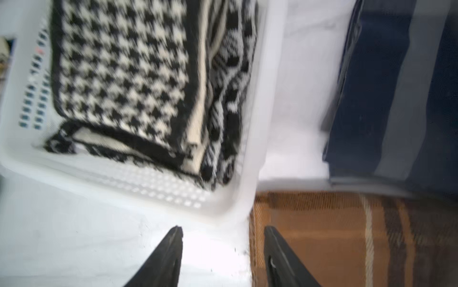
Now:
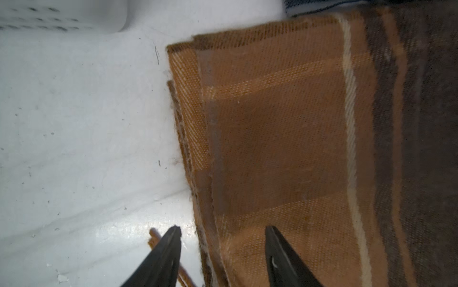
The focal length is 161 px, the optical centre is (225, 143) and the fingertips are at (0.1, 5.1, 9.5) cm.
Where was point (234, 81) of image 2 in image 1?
[288, 230]
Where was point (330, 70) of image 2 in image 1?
[354, 237]
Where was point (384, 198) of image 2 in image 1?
out of view
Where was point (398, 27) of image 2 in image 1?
[410, 222]
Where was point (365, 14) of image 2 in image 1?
[385, 204]
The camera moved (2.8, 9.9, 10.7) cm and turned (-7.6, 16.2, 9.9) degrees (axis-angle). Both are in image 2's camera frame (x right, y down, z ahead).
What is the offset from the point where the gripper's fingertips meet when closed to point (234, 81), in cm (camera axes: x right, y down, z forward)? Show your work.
Same point in image 1: (288, 230)
Lens distortion: small, but non-square pixels can throw off triangulation
Estimated depth ≈ 12.8 cm
Right of the camera ≈ 0.8 cm
Down from the camera ≈ -4.6 cm
From the fingertips = (right, down, depth) - fingertips = (0.8, -4.6, 12.8) - (0.1, 5.1, 9.5) = (0.7, -9.7, 3.3) cm
Would closing now pinch that exact spot? no
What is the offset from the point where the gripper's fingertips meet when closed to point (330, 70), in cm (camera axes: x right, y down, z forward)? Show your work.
Same point in image 1: (354, 237)
Lens distortion: small, but non-square pixels can throw off triangulation
Estimated depth ≈ 12.2 cm
Right of the camera ≈ 8.0 cm
Down from the camera ≈ -5.1 cm
From the fingertips = (right, down, depth) - fingertips = (8.0, -5.1, 12.2) - (0.1, 5.1, 9.5) = (7.9, -10.2, 2.7) cm
Would closing now pinch that exact spot? no
